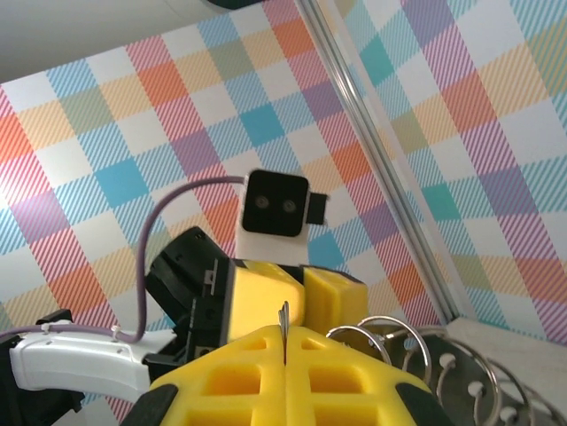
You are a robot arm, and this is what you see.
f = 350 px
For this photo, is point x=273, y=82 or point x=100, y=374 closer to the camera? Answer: Point x=100, y=374.
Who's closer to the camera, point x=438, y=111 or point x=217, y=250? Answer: Point x=217, y=250.
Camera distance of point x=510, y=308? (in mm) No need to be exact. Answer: 732 mm.
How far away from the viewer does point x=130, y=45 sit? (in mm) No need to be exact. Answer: 789 mm.
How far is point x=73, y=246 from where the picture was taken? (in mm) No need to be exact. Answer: 729 mm.
